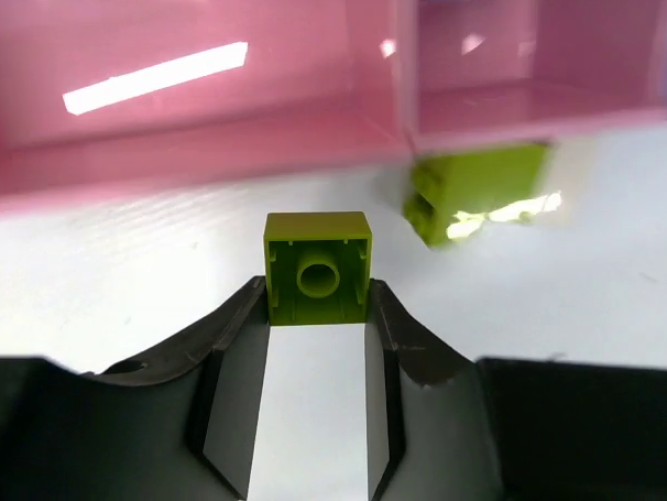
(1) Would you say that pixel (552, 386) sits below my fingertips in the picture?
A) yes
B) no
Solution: A)
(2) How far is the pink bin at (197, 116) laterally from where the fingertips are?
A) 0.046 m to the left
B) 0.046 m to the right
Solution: A)
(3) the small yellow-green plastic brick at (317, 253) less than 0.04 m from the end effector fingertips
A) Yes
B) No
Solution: A)
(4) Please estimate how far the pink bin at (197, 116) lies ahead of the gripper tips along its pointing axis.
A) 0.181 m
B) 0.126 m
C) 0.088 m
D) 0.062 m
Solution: D)
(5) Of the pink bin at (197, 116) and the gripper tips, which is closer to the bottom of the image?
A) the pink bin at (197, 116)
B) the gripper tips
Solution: B)
